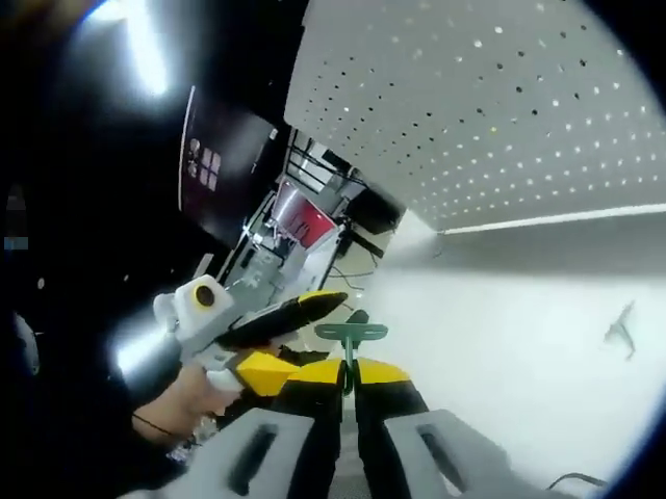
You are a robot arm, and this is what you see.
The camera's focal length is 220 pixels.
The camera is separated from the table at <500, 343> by 7.6 inches.
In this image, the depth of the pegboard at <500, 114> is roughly 5.4 inches.
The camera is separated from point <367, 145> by 11.5 inches.
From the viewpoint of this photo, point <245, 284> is 217.8 inches away.
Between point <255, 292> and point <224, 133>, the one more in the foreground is point <224, 133>.
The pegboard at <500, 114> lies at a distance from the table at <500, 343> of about 9.6 inches.
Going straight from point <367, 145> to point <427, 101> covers 5.1 inches.
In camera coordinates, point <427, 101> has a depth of 6.8 inches.
